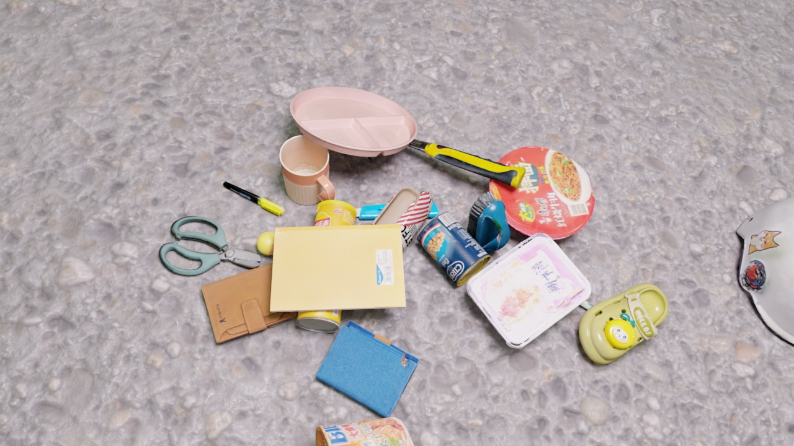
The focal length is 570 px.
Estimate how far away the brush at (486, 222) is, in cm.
95.9
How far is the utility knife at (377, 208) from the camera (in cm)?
103.0
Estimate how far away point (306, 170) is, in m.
0.955
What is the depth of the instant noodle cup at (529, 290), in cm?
94.8
